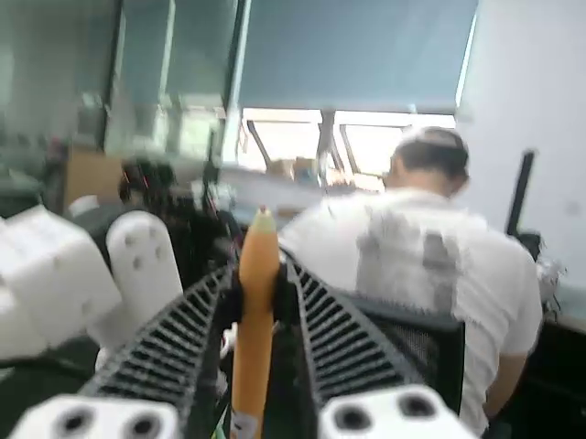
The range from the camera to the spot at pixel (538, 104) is 1714 mm.
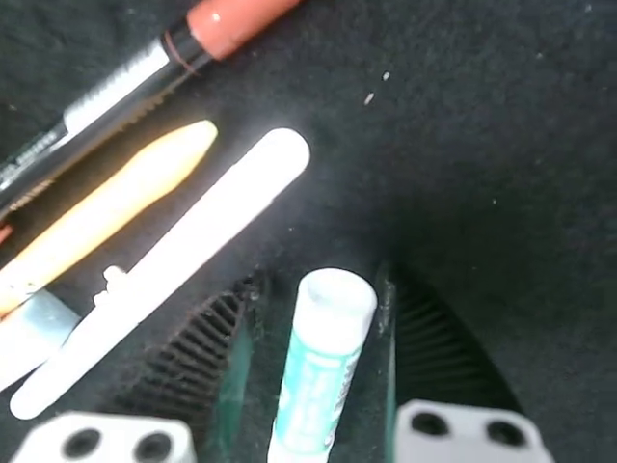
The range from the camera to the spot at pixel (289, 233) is 117 mm.
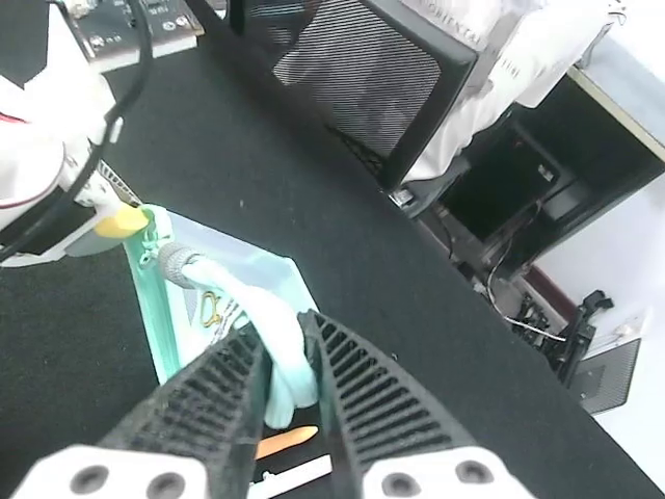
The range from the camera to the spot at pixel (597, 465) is 487 mm.
